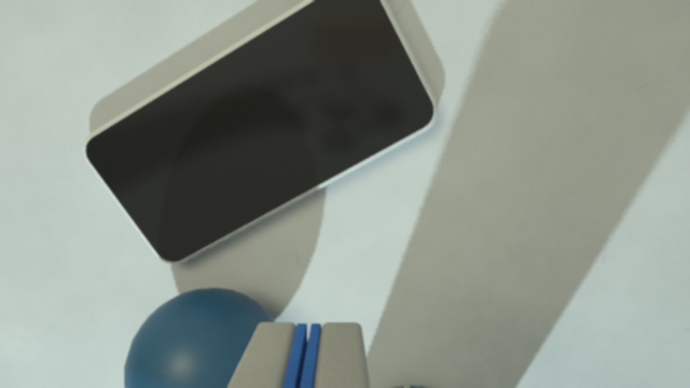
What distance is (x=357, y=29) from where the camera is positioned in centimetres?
19.1

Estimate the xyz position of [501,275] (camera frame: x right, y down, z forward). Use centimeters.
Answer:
(7.5, 3.9, 23.1)

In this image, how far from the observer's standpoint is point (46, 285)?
236 mm

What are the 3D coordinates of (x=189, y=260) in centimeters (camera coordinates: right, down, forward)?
(-7.4, 3.2, 23.1)

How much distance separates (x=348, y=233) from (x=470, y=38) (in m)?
0.100

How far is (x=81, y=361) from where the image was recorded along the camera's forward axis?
0.248 meters

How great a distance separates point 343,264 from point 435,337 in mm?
60

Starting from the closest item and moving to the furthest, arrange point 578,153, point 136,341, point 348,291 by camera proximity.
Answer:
point 136,341 → point 578,153 → point 348,291

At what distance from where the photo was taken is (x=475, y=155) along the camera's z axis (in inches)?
8.41

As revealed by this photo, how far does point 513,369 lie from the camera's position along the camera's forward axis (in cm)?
24.6

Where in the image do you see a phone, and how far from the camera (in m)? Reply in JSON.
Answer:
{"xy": [263, 125], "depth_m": 0.203}

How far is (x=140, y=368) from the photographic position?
182 mm

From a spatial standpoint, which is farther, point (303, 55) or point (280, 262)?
point (280, 262)

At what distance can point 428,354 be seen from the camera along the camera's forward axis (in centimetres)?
24.4

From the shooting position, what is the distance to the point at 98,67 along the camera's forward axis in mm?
205

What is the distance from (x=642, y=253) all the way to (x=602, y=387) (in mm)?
75

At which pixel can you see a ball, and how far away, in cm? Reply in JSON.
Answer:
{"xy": [193, 340], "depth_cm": 18.2}

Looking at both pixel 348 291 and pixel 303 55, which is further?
pixel 348 291

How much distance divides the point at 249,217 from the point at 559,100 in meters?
0.143
